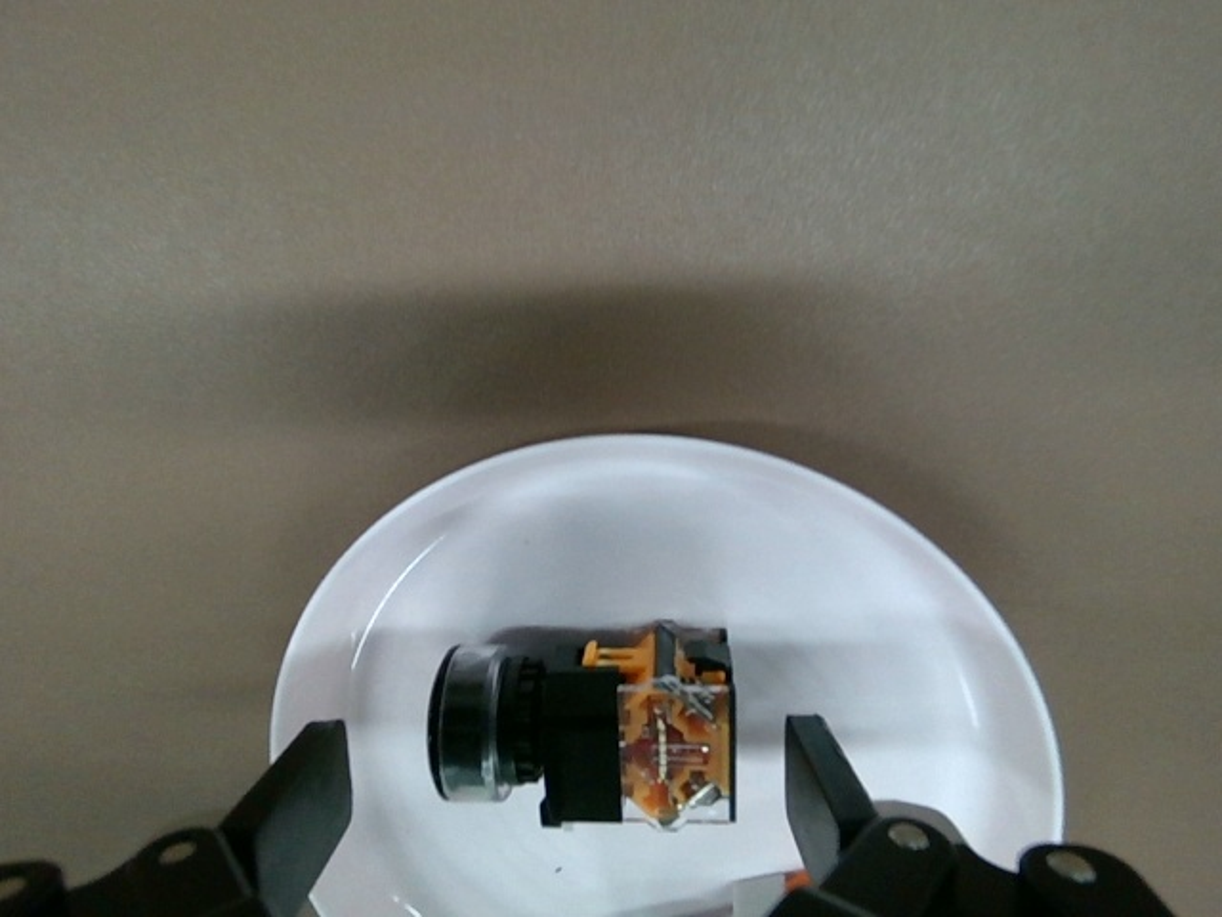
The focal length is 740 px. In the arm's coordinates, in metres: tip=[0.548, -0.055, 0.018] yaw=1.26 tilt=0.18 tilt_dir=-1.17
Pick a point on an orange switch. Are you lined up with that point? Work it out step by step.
Orange switch: pixel (583, 738)
Going straight down, the gripper lands at: (566, 730)
Offset right in the image ~ 0.005 m
Offset up in the image ~ 0.002 m
Image right, in the arm's axes = (cos(yaw), sin(yaw)) = (cos(1.26), sin(1.26)) = (0.306, 0.952)
Image up, in the arm's axes = (-sin(yaw), cos(yaw)) = (-0.952, 0.306)
Move = offset right * image right + offset up * image up = 0.005 * (0.306, 0.952) + 0.002 * (-0.952, 0.306) = (0.000, 0.005) m
New position = tip + move = (0.548, -0.055) + (0.000, 0.005) = (0.548, -0.050) m
Length of the move = sqrt(0.000**2 + 0.005**2) = 0.005 m
Lined up (within 0.02 m)? 0.005 < 0.02, so yes
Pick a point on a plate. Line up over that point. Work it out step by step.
Plate: pixel (879, 574)
Going straight down, the gripper lands at: (566, 730)
Offset right in the image ~ 0.068 m
Offset up in the image ~ 0.032 m
Image right, in the arm's axes = (cos(yaw), sin(yaw)) = (cos(1.26), sin(1.26)) = (0.306, 0.952)
Image up, in the arm's axes = (-sin(yaw), cos(yaw)) = (-0.952, 0.306)
Move = offset right * image right + offset up * image up = 0.068 * (0.306, 0.952) + 0.032 * (-0.952, 0.306) = (-0.010, 0.075) m
New position = tip + move = (0.548, -0.055) + (-0.010, 0.075) = (0.538, 0.020) m
Length of the move = sqrt((-0.010)**2 + 0.075**2) = 0.076 m
Already lined up (within 0.02 m)? 0.076 >= 0.02, so no
